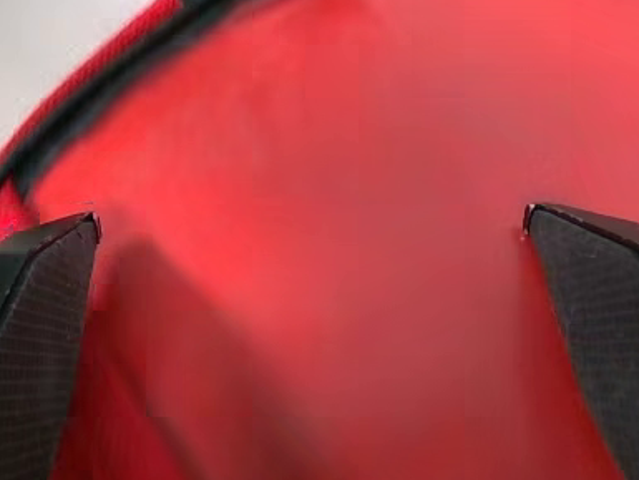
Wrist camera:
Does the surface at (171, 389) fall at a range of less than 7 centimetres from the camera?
Nope
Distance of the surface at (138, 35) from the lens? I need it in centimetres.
12.6
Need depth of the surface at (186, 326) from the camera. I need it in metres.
0.100
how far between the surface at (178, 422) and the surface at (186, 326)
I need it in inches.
0.6
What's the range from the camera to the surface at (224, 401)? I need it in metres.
0.094
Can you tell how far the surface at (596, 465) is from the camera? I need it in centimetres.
9.0
